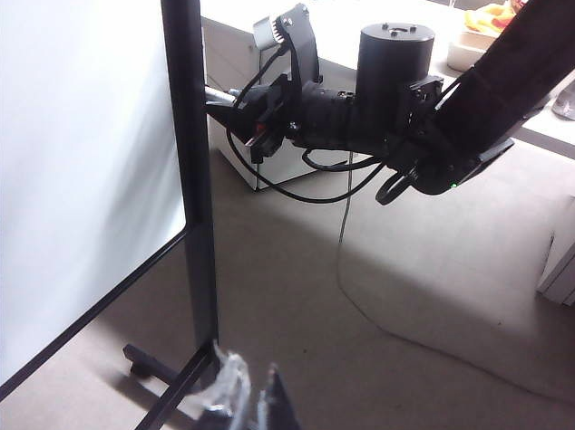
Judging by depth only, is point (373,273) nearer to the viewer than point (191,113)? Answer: No.
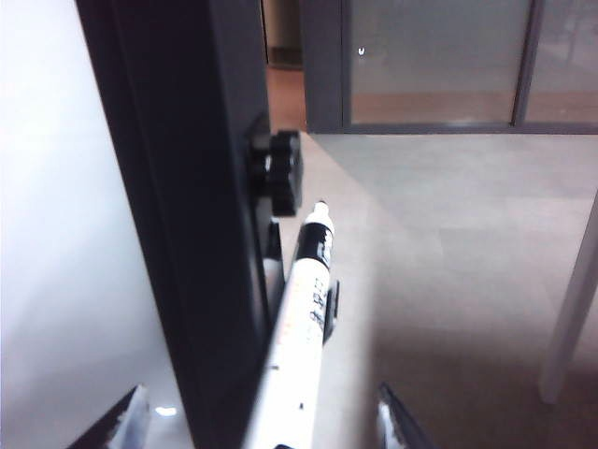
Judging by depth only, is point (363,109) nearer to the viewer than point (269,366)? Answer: No.
